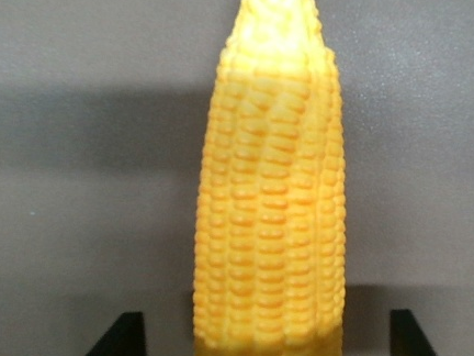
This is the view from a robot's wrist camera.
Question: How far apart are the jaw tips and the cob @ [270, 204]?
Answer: 65 mm

